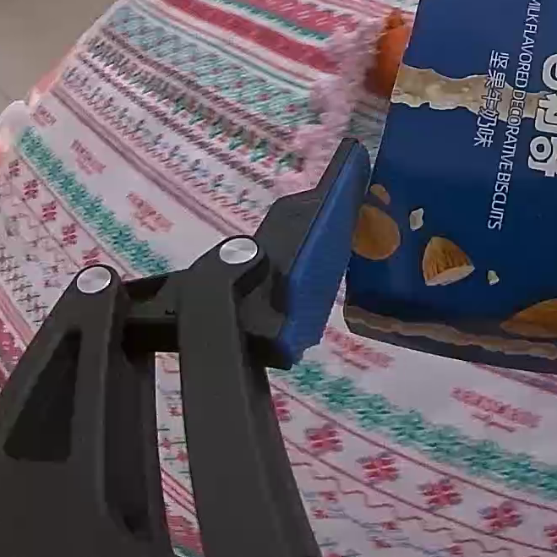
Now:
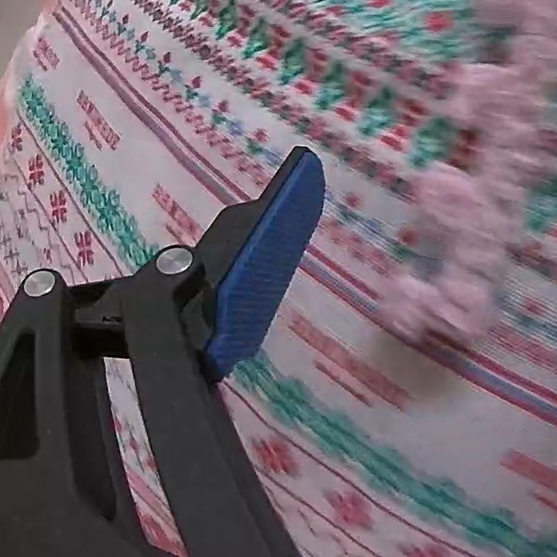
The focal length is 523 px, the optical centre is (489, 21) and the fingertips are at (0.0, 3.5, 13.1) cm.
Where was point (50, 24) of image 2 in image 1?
[46, 97]
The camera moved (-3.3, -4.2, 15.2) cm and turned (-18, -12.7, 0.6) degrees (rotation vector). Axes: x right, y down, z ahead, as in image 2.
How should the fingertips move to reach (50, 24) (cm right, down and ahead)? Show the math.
Match in image 1: (46, 97)
Lens distortion: too large to triangulate
Estimated depth ≈ 19.6 cm
Right of the camera ≈ -22.4 cm
Down from the camera ≈ 0.1 cm
From the fingertips = (right, down, depth) - fingertips = (-22.4, 0.1, 19.6) - (0.0, 3.5, 13.1) = (-22.4, -3.4, 6.5) cm
Between the fingers? no
